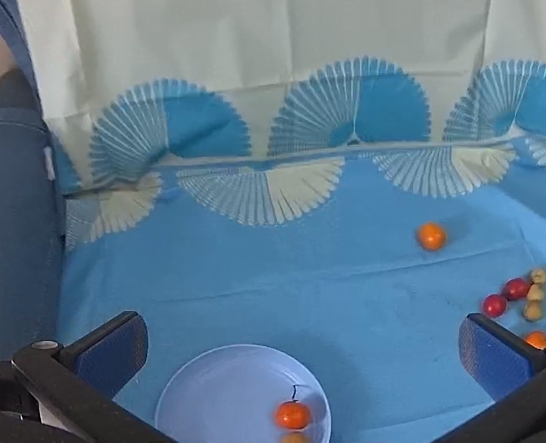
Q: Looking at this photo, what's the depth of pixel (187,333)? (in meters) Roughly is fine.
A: 0.59 m.
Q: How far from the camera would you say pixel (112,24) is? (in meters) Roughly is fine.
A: 0.61 m.
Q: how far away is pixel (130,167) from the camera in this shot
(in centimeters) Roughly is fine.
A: 73 cm.
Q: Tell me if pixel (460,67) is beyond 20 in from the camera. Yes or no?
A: Yes.
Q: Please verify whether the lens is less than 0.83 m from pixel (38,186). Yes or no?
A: Yes.
